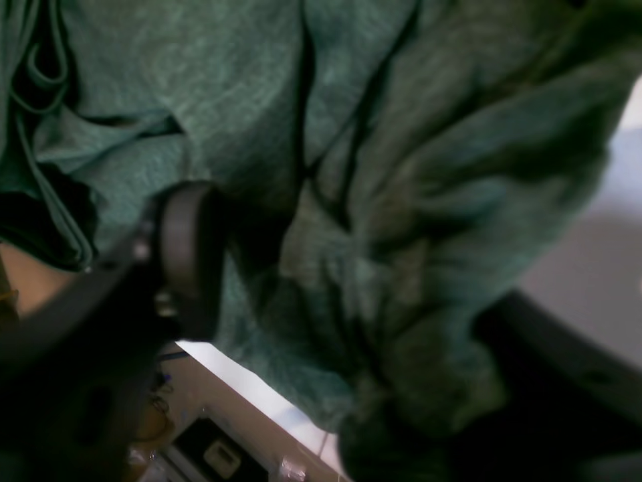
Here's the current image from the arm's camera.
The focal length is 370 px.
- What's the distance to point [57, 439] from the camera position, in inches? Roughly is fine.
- That's 2in.
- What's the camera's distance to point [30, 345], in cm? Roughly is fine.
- The camera is 6cm from point [30, 345].
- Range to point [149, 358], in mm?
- The camera is 82mm from point [149, 358].
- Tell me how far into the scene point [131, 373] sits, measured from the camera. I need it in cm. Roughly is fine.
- The depth is 8cm.
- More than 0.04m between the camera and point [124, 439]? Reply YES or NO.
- YES
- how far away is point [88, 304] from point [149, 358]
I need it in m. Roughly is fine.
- My estimate is 0.02m.
